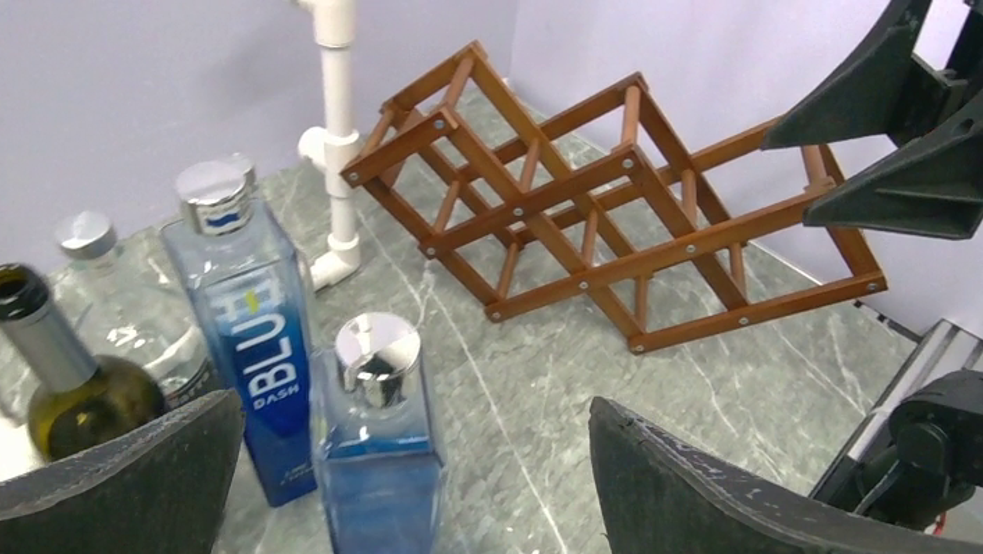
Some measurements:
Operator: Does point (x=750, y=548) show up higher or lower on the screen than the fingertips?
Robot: lower
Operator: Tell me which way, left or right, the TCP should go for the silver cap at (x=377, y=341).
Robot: left
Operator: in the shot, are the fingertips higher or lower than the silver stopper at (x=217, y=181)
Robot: lower
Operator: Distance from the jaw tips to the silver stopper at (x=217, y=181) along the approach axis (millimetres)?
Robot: 164
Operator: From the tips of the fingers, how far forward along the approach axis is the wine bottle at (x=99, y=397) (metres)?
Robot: 0.100
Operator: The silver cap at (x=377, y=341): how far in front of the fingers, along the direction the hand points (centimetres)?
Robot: 6.9
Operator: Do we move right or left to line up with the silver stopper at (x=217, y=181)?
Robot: left
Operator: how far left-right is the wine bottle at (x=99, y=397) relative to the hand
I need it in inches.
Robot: left: 7.2
